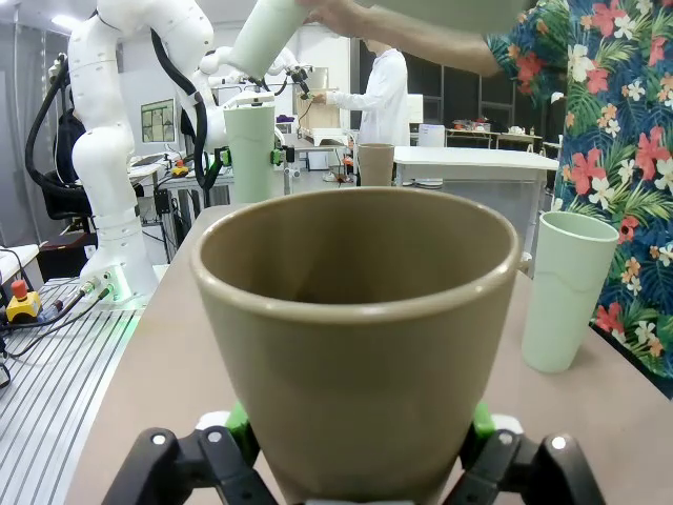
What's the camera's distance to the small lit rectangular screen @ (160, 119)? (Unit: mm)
2845 millimeters.
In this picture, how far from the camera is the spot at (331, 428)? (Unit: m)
Somewhere near 0.073 meters.
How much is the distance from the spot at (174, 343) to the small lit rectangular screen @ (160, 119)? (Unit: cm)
They're about 306.4 centimeters apart.
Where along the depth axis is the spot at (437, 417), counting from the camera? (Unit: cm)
Its depth is about 7.5 centimeters.
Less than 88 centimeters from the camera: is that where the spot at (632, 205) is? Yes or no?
yes
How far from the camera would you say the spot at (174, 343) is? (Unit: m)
The camera is 0.428 meters from the spot at (174, 343).
